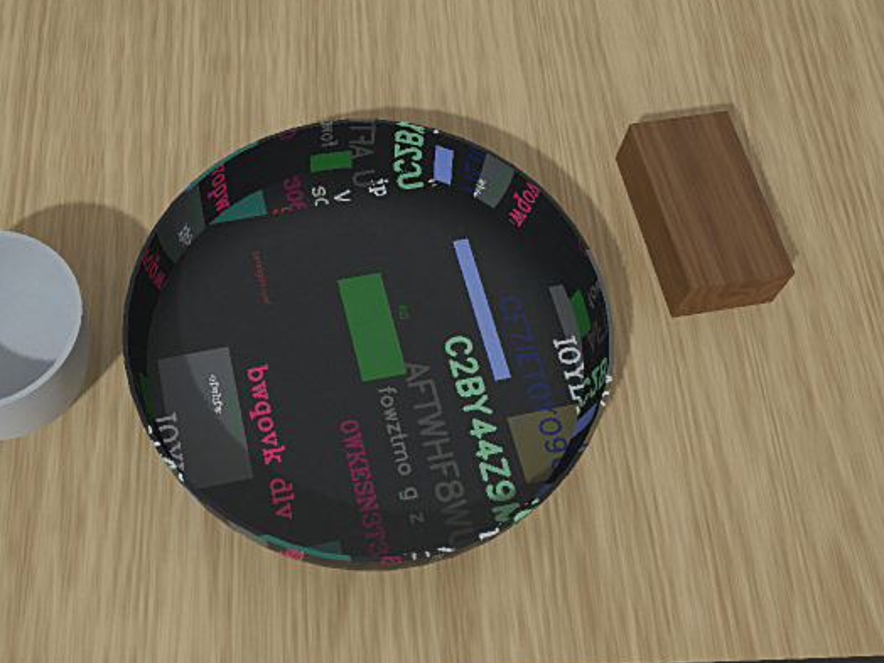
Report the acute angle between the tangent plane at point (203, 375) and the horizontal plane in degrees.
0°
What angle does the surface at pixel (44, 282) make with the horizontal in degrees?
82°
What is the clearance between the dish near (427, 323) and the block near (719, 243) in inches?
0.8 inches
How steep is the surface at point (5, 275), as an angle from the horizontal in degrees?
81°
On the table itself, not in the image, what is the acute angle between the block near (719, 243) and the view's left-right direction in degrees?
77°
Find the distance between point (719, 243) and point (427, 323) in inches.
2.9 inches
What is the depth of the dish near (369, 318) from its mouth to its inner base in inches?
0.6 inches
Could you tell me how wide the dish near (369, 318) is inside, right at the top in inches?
4.3 inches
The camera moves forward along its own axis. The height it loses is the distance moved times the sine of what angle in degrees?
63°
